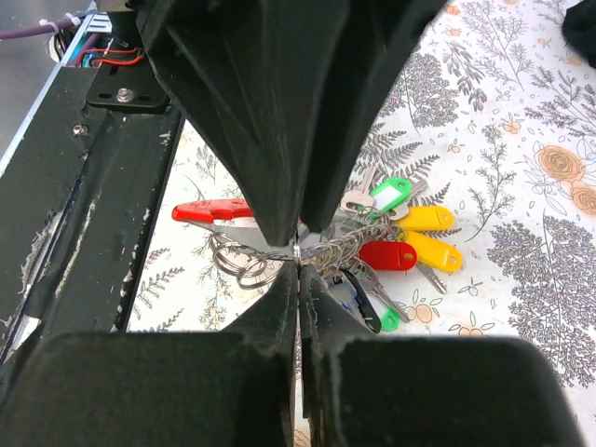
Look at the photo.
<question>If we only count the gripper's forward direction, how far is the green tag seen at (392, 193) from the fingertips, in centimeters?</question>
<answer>12.4 centimeters</answer>
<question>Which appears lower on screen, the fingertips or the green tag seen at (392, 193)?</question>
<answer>The fingertips</answer>
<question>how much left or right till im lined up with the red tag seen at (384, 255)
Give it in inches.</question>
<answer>2.3 inches right</answer>
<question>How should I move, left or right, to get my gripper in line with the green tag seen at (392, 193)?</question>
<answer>Right</answer>
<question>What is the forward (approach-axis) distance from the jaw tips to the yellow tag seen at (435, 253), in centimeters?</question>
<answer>7.3 centimeters</answer>
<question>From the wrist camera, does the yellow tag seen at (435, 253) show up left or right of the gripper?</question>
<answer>Right</answer>
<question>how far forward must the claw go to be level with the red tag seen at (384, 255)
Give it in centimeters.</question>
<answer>6.9 centimeters</answer>
